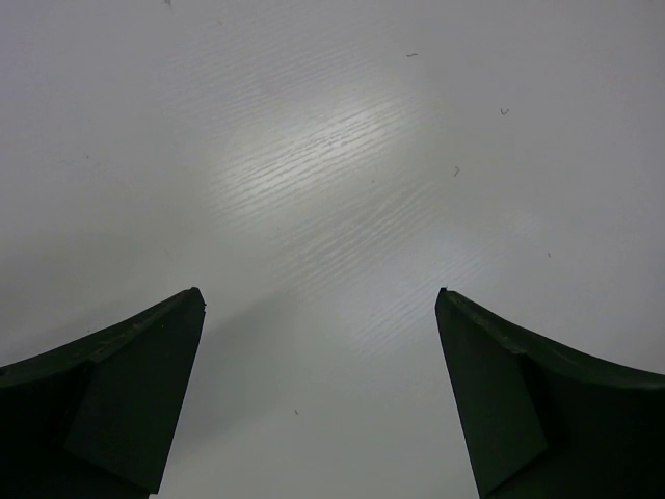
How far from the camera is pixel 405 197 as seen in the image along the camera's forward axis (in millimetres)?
286

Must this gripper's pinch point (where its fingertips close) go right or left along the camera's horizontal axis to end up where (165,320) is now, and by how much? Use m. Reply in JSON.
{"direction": "left", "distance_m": 0.043}

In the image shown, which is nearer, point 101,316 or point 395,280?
point 101,316

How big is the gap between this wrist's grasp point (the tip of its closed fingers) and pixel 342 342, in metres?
0.133

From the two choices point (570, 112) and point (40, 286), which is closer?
point (40, 286)

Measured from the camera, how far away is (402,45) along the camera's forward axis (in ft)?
0.914

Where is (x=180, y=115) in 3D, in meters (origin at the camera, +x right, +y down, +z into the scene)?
(-0.089, -0.076, 0.230)

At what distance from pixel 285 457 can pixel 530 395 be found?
8.83 inches

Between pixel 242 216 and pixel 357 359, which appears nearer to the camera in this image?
pixel 242 216

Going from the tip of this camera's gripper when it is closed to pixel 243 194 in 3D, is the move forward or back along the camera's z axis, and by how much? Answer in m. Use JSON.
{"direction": "forward", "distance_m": 0.096}

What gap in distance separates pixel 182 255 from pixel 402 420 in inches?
7.60

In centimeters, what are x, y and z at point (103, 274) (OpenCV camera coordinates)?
(-12.7, 1.4, 22.0)

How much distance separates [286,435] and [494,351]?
0.204 metres

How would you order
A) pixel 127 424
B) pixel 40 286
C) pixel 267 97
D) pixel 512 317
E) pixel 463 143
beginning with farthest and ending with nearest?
1. pixel 512 317
2. pixel 463 143
3. pixel 267 97
4. pixel 40 286
5. pixel 127 424

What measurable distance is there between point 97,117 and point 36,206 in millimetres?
55

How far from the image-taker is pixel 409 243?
28.9 cm

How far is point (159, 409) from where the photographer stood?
113 millimetres

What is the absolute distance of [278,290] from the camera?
0.256 m

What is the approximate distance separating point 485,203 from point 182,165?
21.9 centimetres

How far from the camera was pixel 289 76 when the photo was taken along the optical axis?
0.251 metres

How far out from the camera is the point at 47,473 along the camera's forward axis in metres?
0.071

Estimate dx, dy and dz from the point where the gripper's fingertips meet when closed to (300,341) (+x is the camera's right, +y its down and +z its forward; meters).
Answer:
(-0.016, 0.041, 0.114)

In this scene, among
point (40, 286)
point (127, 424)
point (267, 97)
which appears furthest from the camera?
point (267, 97)

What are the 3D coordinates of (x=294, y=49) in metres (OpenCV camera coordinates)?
(-0.026, -0.124, 0.251)

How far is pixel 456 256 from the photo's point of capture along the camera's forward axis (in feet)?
1.001

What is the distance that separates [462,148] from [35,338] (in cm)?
29.3

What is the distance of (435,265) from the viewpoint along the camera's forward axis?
0.298 m
